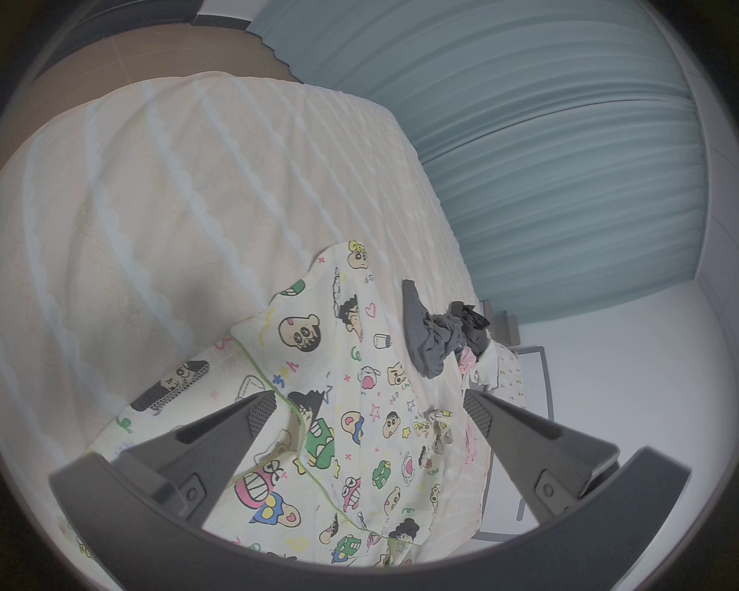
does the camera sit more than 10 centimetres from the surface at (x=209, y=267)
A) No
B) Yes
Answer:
B
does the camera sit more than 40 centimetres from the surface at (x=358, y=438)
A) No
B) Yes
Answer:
A
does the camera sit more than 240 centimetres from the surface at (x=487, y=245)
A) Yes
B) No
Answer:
B
